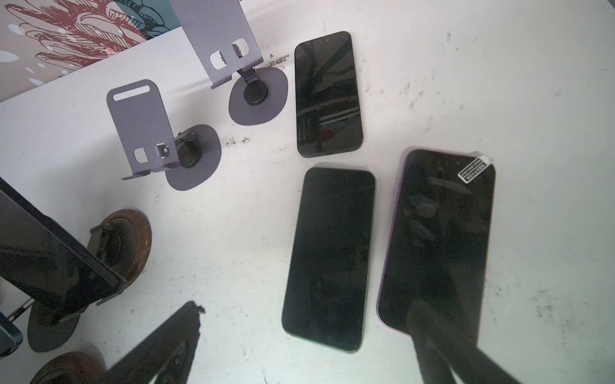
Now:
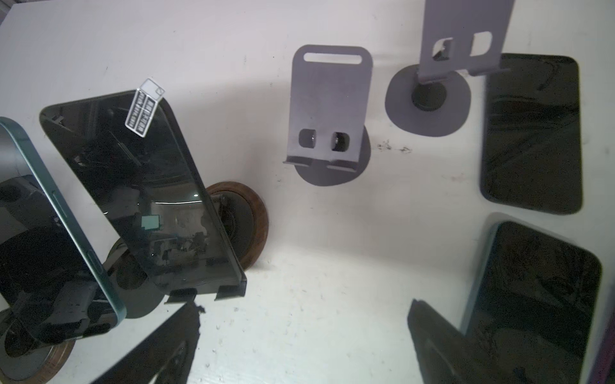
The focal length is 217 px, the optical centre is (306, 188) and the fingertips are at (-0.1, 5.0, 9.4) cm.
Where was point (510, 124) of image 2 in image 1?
[316, 94]
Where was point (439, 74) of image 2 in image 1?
[222, 78]
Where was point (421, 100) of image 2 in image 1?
[250, 98]
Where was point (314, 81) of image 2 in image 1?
[126, 113]
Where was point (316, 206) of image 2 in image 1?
[185, 207]
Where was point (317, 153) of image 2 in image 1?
[152, 164]
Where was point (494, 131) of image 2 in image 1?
[304, 104]
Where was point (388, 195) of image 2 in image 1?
[235, 179]
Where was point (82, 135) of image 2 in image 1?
out of view
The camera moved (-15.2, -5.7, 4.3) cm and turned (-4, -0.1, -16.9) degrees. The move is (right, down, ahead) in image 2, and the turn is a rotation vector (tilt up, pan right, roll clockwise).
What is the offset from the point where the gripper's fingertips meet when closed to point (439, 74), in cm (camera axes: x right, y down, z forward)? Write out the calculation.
In image 1: (222, 78)
Lens distortion: small
Without the rotation = (222, 78) rotated by (4, 0.1, 16.9) degrees = (258, 38)
Shift in x = 258 − 439 = -181 px
Pixels from centre = 258 − 306 = -48 px
Depth = (focal length × move right − pixels from centre × move ahead) ÷ shift = (217 × (-15.2) − (-48) × 4.3) ÷ (-181) = (-3298.4 − (-206.4)) ÷ (-181) = -3092 ÷ (-181) = 17.1 cm
Right of the camera ≈ 10.6 cm
Down from the camera ≈ -8.5 cm
From the fingertips = (right, down, depth) − fingertips = (10.6, -8.5, 17.1) − (-0.1, 5.0, 9.4) = (10.7, -13.5, 7.7) cm
Between the fingers? no
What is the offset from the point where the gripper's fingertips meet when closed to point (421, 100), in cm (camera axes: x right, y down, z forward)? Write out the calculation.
In image 1: (250, 98)
Lens distortion: small
Without the rotation = (250, 98) rotated by (4, 0.1, 16.9) degrees = (280, 67)
Shift in x = 280 − 421 = -141 px
Pixels from centre = 280 − 306 = -26 px
Depth = (focal length × move right − pixels from centre × move ahead) ÷ shift = (217 × (-15.2) − (-26) × 4.3) ÷ (-141) = (-3298.4 − (-111.8)) ÷ (-141) = -3186.6 ÷ (-141) = 22.6 cm
Right of the camera ≈ 12.0 cm
Down from the camera ≈ -8.7 cm
From the fingertips = (right, down, depth) − fingertips = (12.0, -8.7, 22.6) − (-0.1, 5.0, 9.4) = (12.1, -13.7, 13.2) cm
Between the fingers? no
